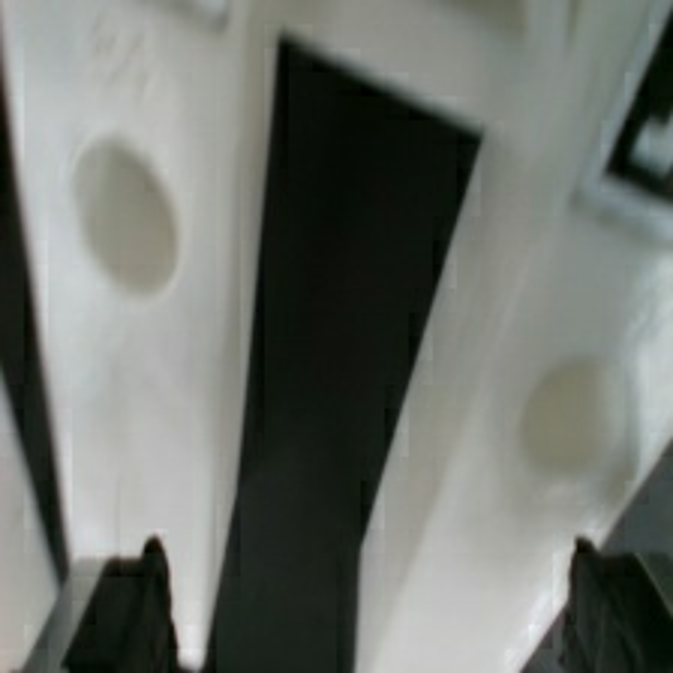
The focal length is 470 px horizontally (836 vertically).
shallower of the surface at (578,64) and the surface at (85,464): the surface at (578,64)
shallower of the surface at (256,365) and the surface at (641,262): the surface at (641,262)
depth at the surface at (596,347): 69mm
